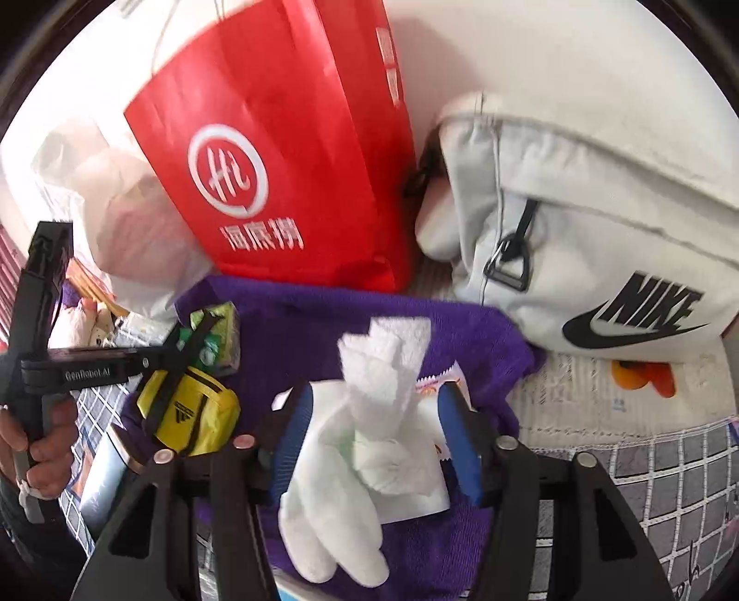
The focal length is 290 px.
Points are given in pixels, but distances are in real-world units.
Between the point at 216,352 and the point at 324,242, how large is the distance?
13.9cm

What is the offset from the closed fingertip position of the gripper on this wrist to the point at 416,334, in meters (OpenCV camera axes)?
(0.018, -0.027, -0.002)

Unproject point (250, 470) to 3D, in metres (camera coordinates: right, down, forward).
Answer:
(-0.035, 0.043, 0.064)

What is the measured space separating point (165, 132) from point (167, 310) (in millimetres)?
230

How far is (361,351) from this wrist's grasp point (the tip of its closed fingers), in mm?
21

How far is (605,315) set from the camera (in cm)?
14.4

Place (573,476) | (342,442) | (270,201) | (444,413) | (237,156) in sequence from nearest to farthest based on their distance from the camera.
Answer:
(573,476), (444,413), (342,442), (237,156), (270,201)

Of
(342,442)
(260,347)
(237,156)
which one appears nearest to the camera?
(342,442)

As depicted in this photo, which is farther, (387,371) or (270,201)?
(270,201)

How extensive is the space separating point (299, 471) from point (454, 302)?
6.14 inches

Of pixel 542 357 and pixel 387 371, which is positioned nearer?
pixel 387 371

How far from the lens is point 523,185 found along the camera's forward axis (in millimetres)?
138

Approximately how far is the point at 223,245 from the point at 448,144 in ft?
0.77

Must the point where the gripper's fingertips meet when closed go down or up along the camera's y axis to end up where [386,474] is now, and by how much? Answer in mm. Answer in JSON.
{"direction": "down", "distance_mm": 36}

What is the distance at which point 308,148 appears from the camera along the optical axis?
153 millimetres

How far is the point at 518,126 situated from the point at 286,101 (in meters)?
0.14

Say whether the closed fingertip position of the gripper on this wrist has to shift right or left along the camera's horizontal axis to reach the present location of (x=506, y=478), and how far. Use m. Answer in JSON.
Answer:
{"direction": "right", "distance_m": 0.033}

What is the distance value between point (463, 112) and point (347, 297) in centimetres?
16.8

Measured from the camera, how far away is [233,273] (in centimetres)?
29.5

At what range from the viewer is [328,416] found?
0.428ft

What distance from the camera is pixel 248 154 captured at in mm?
162

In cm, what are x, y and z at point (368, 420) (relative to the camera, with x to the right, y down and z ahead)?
(-0.3, 4.9, 12.5)

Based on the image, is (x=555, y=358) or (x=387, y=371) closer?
(x=387, y=371)

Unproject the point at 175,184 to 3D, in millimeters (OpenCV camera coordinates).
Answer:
(-193, -125, 203)

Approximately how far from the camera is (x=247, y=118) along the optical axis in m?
0.14

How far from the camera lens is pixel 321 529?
0.10 meters

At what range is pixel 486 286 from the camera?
7.46 inches
